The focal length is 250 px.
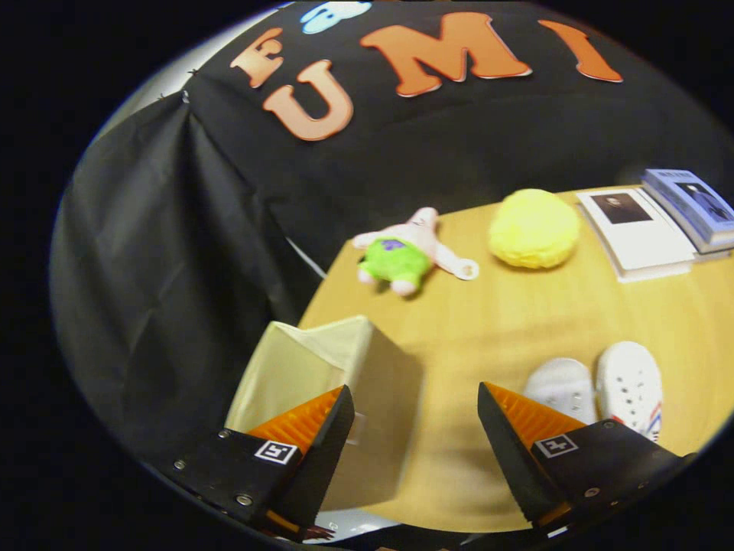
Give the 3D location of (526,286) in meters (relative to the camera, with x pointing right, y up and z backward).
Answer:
(0.265, -0.019, -0.359)

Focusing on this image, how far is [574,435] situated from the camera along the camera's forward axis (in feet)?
0.161

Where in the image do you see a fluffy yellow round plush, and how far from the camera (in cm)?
(533,228), 32.6 cm

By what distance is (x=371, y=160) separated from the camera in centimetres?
72.0

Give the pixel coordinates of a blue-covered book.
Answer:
(696,204)

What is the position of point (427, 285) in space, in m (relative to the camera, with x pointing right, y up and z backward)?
(0.122, -0.024, -0.494)

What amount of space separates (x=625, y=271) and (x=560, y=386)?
0.816 ft

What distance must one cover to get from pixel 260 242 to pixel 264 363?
2.518 ft

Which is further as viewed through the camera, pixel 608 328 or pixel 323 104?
pixel 323 104

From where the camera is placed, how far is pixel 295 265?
1.114 metres

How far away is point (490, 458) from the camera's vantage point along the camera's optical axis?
20.3 centimetres

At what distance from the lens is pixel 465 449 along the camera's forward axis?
231 mm

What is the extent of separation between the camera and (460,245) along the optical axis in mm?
537

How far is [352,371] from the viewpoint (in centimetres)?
21.9

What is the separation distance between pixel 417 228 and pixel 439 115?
0.384 metres

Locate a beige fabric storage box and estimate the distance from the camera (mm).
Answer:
[383, 403], 249 mm

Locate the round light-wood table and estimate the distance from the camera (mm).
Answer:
[528,322], 315 mm

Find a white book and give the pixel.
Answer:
(635, 230)

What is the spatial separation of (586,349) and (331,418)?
1.117 ft

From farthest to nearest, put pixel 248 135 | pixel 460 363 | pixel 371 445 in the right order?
pixel 248 135 → pixel 460 363 → pixel 371 445

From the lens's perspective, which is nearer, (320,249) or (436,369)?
(436,369)

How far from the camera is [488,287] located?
40.8 centimetres
